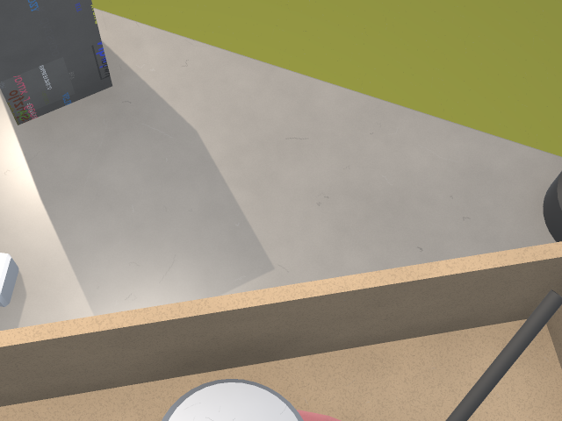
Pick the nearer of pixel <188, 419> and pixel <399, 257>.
pixel <188, 419>

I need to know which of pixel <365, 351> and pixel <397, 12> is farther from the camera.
pixel <397, 12>

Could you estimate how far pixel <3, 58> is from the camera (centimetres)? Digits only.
50.4

